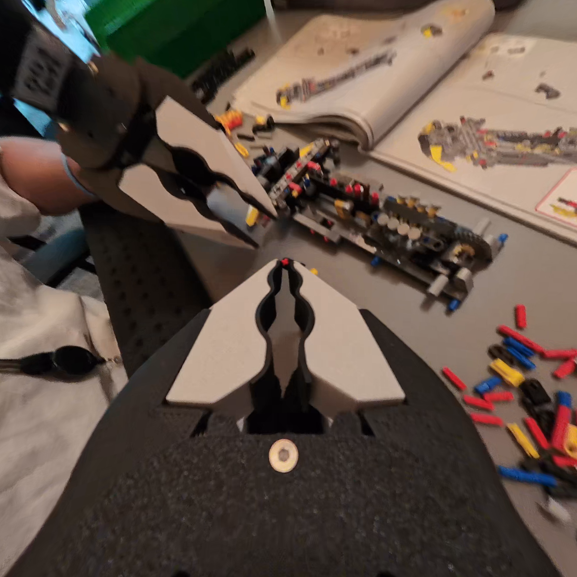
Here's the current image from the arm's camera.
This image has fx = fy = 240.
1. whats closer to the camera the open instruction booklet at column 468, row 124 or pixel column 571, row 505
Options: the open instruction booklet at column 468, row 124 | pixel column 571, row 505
pixel column 571, row 505
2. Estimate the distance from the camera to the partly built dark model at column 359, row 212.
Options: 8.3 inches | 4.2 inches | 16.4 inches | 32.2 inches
8.3 inches
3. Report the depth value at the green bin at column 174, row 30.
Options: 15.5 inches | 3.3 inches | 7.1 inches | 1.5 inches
15.5 inches
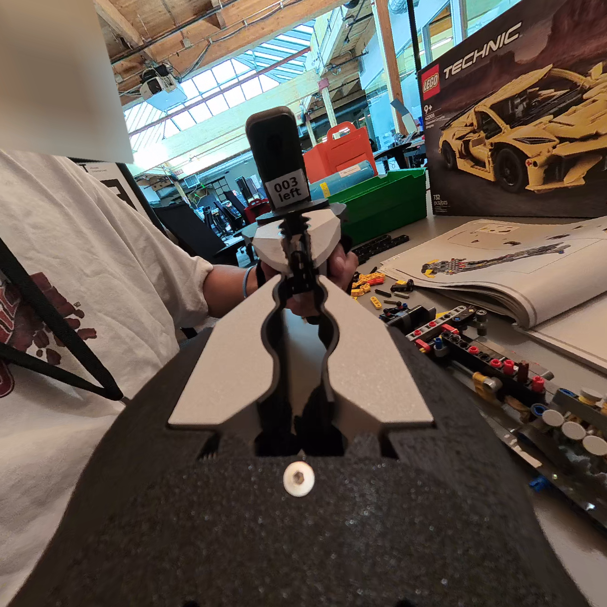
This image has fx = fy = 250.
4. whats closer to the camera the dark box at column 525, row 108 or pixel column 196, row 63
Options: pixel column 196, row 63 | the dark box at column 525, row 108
the dark box at column 525, row 108
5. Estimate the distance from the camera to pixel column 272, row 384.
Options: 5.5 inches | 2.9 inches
2.9 inches
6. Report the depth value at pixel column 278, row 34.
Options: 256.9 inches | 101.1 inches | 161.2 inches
161.2 inches
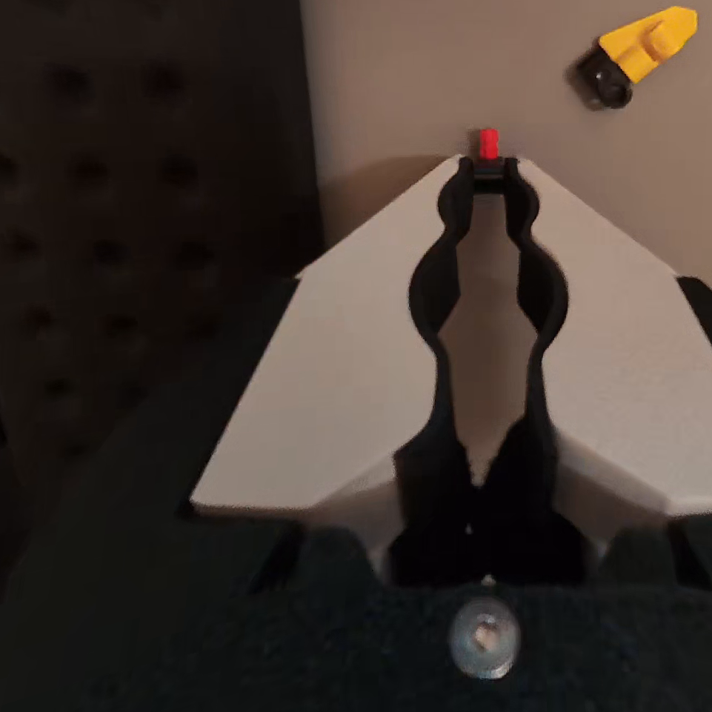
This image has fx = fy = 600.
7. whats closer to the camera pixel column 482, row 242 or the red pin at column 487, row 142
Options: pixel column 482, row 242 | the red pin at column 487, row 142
the red pin at column 487, row 142
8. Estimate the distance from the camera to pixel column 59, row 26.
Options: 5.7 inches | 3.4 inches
5.7 inches
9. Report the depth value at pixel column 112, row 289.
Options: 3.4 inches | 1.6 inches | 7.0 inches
7.0 inches
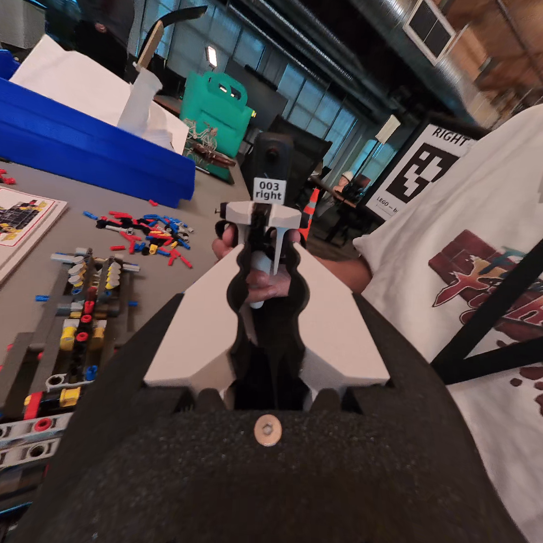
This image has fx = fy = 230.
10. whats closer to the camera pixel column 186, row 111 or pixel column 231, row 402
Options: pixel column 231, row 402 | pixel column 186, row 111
pixel column 231, row 402
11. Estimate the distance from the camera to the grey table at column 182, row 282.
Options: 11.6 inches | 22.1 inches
11.6 inches
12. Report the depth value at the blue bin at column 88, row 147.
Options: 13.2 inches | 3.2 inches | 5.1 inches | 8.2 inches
13.2 inches
